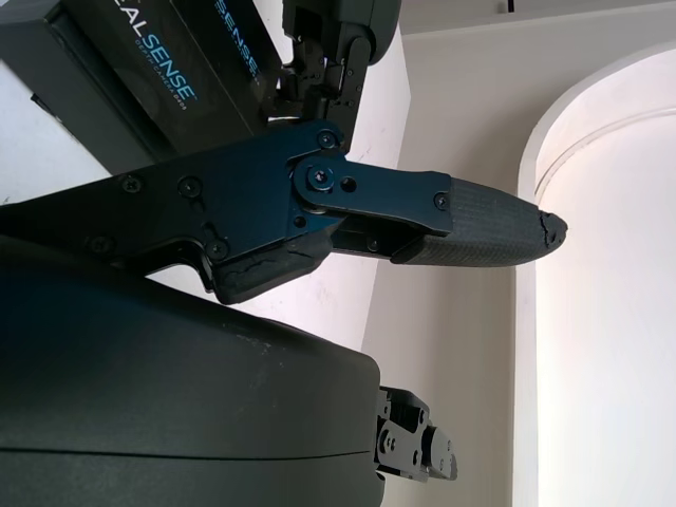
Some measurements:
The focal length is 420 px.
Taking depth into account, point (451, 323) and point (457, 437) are 18 cm apart.
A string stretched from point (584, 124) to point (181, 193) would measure 85 cm.
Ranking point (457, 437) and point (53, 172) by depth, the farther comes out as point (457, 437).
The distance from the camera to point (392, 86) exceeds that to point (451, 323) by 11 cm.
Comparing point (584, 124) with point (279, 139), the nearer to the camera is point (279, 139).
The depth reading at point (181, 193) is 8 cm.
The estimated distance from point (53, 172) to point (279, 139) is 17 cm.
